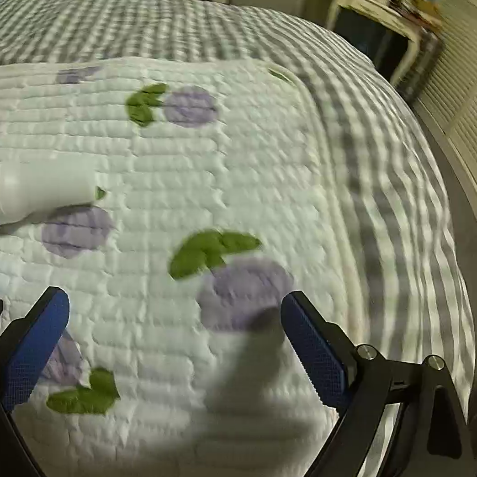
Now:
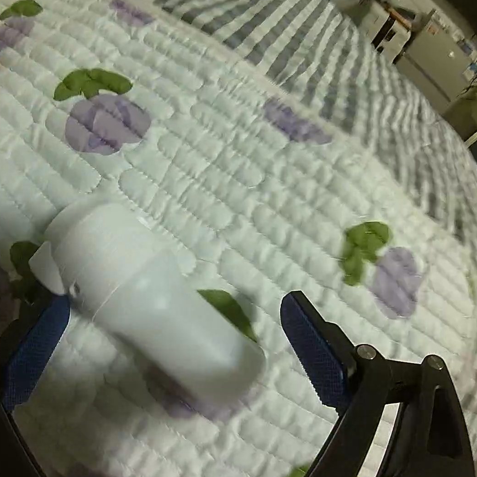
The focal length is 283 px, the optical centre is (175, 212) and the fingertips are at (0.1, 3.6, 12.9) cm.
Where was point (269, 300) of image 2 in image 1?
[94, 162]
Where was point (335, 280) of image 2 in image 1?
[134, 130]
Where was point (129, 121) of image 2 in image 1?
out of view
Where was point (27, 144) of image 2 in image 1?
out of view
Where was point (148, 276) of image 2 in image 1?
[5, 172]
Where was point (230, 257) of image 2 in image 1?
[61, 155]
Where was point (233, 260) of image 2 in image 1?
[63, 155]
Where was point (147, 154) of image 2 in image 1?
[3, 138]
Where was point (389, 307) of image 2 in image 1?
[191, 122]
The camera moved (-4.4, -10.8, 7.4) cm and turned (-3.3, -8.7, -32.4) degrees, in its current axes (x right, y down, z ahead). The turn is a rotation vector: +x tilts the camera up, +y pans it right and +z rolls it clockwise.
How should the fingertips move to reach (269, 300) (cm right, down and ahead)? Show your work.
In image 1: (94, 162)
Lens distortion: noticeable, but triangulation still works here
With the camera's turn undone = (94, 162) rotated by (3.3, 8.7, 32.4) degrees = (179, 123)
Shift in y = 123 − 300 = -177 px
Pixels from centre = 123 − 212 = -89 px
Depth = (focal length × move down − pixels from centre × move ahead) ÷ shift = (283 × (-10.8) − (-89) × 7.4) ÷ (-177) = (-3056.4 − (-658.6)) ÷ (-177) = -2397.8 ÷ (-177) = 13.5 cm
Right of the camera ≈ 4.9 cm
Down from the camera ≈ 4.5 cm
Offset = (right, down, depth) − fingertips = (4.9, 4.5, 13.5) − (0.1, 3.6, 12.9) = (4.8, 0.9, 0.6) cm
If I closed now, would that point be between the fingertips? maybe
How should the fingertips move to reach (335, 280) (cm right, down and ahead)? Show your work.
In image 1: (134, 130)
Lens distortion: too large to triangulate
Depth by eye ≈ 12.8 cm
Right of the camera ≈ 8.3 cm
Down from the camera ≈ 3.5 cm
Offset = (right, down, depth) − fingertips = (8.3, 3.5, 12.8) − (0.1, 3.6, 12.9) = (8.2, -0.1, -0.1) cm
If I closed now, would that point be between the fingertips? no
